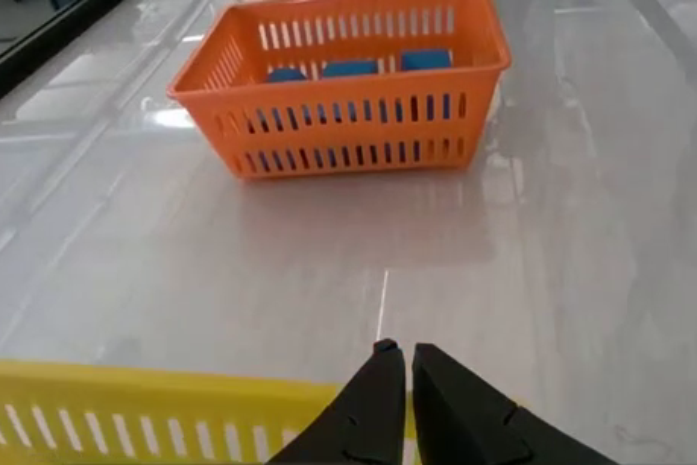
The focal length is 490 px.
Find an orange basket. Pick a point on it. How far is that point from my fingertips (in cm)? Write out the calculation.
Where the fingertips would meet: pixel (409, 364), depth ≈ 11.0 cm
Orange basket: pixel (392, 119), depth ≈ 22.5 cm
Forward = object depth - fingertip depth = 22.5 - 11.0 = 11.5 cm
Right of the fingertips ≈ 0.3 cm
Down from the fingertips ≈ -9.2 cm
Straight-line distance = sqrt(forward^2 + right^2 + down^2) = sqrt(11.5^2 + 0.3^2 + (-9.2)^2) = 14.7 cm
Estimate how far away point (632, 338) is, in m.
0.178
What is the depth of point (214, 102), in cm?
22.0
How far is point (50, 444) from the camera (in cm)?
14.3
